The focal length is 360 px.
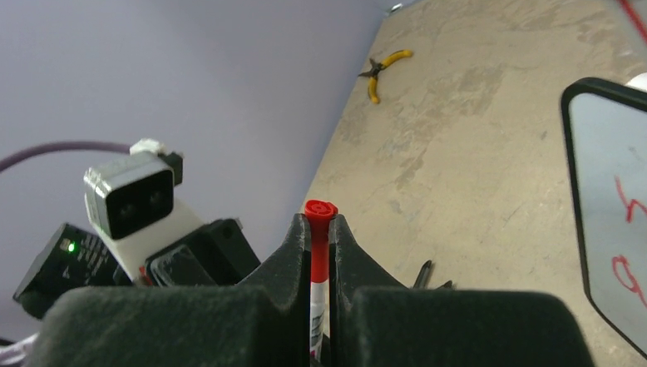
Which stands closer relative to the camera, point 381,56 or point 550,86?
point 550,86

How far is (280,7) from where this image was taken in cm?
76.0

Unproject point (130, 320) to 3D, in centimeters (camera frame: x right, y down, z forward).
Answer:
(-1.7, 1.2, 3.2)

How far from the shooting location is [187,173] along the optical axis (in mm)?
686

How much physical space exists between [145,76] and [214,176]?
0.216 meters

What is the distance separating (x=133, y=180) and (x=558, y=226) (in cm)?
36.0

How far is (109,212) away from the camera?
194mm

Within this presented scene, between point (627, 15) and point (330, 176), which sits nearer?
point (627, 15)

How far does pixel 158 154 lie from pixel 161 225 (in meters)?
0.045

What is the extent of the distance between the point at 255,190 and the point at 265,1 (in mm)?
391

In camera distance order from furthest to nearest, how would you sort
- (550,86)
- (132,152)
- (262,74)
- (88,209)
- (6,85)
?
(262,74) → (6,85) → (550,86) → (132,152) → (88,209)

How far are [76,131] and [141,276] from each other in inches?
20.42

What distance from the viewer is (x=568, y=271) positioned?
0.317m

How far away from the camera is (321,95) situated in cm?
81.2

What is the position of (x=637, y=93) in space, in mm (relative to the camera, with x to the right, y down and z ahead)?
(119, -34, 134)

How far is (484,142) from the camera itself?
0.454 metres

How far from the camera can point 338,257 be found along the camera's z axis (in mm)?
97

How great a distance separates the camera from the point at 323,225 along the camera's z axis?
131 millimetres

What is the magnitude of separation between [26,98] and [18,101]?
10 millimetres

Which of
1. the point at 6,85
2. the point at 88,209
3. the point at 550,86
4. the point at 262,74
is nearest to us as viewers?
the point at 88,209

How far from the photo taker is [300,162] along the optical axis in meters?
0.794

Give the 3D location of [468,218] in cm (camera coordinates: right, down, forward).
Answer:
(17.2, 4.1, 42.7)

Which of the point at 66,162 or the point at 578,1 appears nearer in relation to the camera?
the point at 578,1
